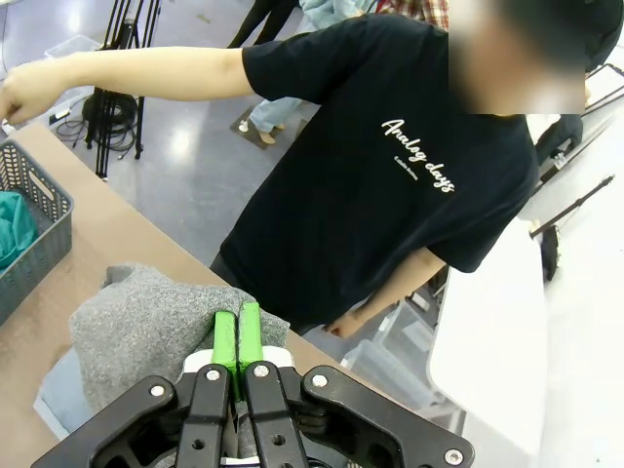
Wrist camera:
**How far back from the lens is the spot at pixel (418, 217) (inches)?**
Around 19.2 inches.

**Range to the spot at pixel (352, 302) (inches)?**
Around 25.8 inches.

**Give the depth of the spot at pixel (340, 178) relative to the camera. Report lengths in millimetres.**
Around 516 millimetres.

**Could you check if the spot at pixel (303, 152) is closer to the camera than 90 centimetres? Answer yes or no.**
Yes.

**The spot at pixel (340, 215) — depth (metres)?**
Around 0.543 metres.

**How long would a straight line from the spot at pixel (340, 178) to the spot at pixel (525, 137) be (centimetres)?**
Around 27.5 centimetres.

